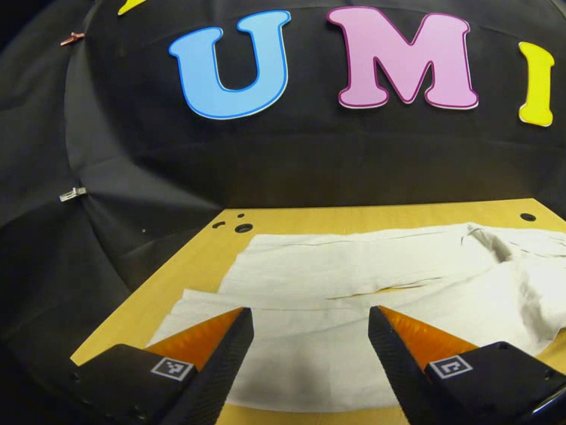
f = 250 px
Input: Which is nearer to the camera, would you say: the surface at [144, 250] or the white trousers at [385, 289]?
Output: The white trousers at [385, 289]
Input: Camera-to-surface at [350, 115] range (inches)?
Output: About 20 in
Input: Tell me the distance from the viewpoint to the worktop at [159, 304]. (in inches)
Output: About 16 in
Input: How far does the surface at [356, 131] lie from the point of view of this shot (inches)?
Output: About 21 in
Input: In this picture, how far from the camera is the surface at [183, 274] (inches)?
Output: About 20 in
Input: Depth estimate for the surface at [472, 250], please. (in inches)
Output: About 16 in
Input: For the log: distance between the worktop at [159, 304] and the white trousers at [385, 289] (inches)?
Output: About 17 in
